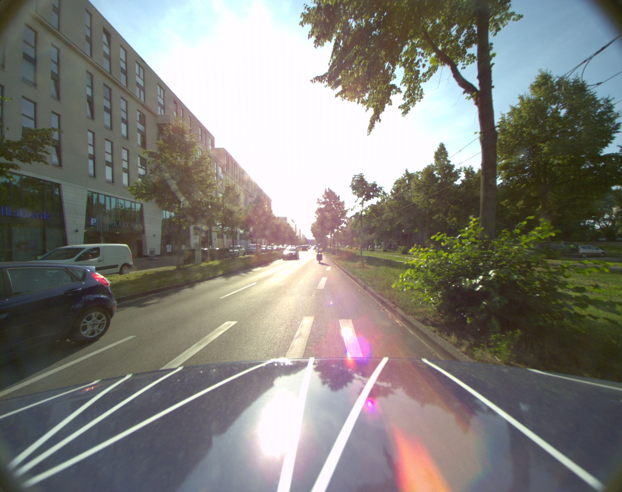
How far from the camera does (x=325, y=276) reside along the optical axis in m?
12.1

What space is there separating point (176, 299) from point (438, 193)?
2276cm

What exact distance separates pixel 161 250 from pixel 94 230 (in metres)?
9.31

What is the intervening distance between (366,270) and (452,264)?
28.5 ft

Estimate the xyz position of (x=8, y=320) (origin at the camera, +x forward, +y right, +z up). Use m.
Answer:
(2.84, -3.95, -0.94)

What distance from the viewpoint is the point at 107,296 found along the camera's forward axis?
163 inches

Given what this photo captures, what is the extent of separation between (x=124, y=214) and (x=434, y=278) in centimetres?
3226

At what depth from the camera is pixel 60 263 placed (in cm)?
915

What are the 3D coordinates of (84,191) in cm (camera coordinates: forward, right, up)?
(2073, -2161, 535)

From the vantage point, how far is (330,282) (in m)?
10.1

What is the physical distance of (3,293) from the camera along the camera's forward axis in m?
2.91

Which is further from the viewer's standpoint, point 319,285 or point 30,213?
point 30,213

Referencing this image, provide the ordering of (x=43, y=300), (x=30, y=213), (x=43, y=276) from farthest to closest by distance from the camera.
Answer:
(x=30, y=213) > (x=43, y=300) > (x=43, y=276)

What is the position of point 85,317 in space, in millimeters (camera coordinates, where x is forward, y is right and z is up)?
(3704, -3846, -1169)

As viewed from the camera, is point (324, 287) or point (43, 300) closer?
point (43, 300)

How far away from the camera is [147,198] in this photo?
12.6 m

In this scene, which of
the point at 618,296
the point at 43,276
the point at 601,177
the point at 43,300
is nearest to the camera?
the point at 43,276

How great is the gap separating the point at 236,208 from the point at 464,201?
949 inches

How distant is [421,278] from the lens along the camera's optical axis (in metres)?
3.88

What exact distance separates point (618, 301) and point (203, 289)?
44.3 ft

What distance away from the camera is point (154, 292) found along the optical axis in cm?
827

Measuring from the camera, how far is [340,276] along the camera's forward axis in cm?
1205

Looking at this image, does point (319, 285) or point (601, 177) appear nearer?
point (319, 285)
